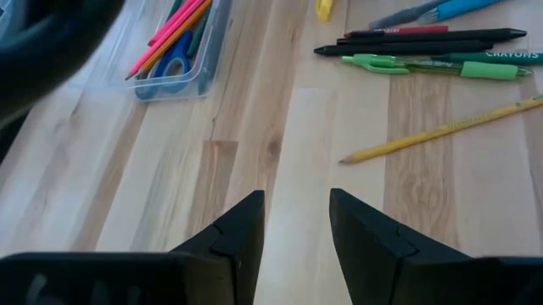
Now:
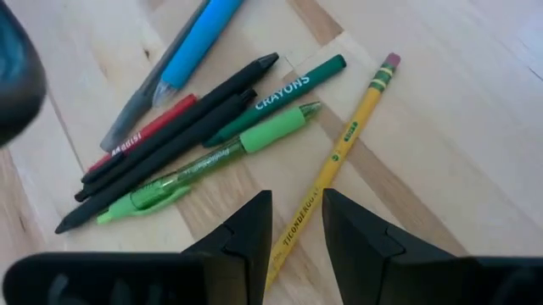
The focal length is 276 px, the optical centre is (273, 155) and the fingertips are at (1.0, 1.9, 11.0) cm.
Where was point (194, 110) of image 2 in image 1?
[442, 35]
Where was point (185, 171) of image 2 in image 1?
[413, 61]
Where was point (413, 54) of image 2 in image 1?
out of view
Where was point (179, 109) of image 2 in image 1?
[432, 29]
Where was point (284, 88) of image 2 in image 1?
[515, 53]
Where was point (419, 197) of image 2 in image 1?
out of view
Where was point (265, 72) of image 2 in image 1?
[507, 40]
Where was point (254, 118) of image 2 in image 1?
[480, 59]
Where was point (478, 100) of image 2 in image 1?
out of view
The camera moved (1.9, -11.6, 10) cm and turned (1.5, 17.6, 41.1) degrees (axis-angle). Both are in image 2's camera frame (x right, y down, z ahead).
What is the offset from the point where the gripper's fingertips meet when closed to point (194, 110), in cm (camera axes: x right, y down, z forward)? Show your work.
Same point in image 1: (442, 35)
Lens distortion: small
Corrected for the turn = (442, 35) rotated by (-1.5, -17.6, -41.1) degrees = (244, 5)
Shift in y = 5 - 110 = -105 px
Pixels from centre = 5 - 155 = -150 px
Depth = (focal length * move down - pixels from centre * move ahead) / shift = (276 * (-11.6) - (-150) * 10) / (-105) = (-3201.6 - (-1500)) / (-105) = -1701.6 / (-105) = 16.2 cm
Right of the camera = (x - centre x) * depth / focal length = (194 - 273) * 16.2 / 276 = -4.6 cm
Down from the camera = (y - centre y) * depth / focal length = (110 - 155) * 16.2 / 276 = -2.6 cm
From the fingertips = (right, down, depth) - fingertips = (-4.6, -2.6, 16.2) - (1.0, 1.9, 11.0) = (-5.6, -4.5, 5.2) cm
Between the fingers? no
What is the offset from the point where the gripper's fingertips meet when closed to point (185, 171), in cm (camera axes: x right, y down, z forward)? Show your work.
Same point in image 1: (413, 61)
Lens distortion: small
Corrected for the turn = (413, 61) rotated by (-1.5, -17.6, -41.1) degrees = (240, 38)
Shift in y = 38 - 171 = -133 px
Pixels from centre = 38 - 155 = -117 px
Depth = (focal length * move down - pixels from centre * move ahead) / shift = (276 * (-11.6) - (-117) * 10) / (-133) = (-3201.6 - (-1170)) / (-133) = -2031.6 / (-133) = 15.3 cm
Right of the camera = (x - centre x) * depth / focal length = (185 - 273) * 15.3 / 276 = -4.9 cm
Down from the camera = (y - centre y) * depth / focal length = (171 - 155) * 15.3 / 276 = 0.9 cm
From the fingertips = (right, down, depth) - fingertips = (-4.9, 0.9, 15.3) - (1.0, 1.9, 11.0) = (-5.9, -1.0, 4.3) cm
Between the fingers? no
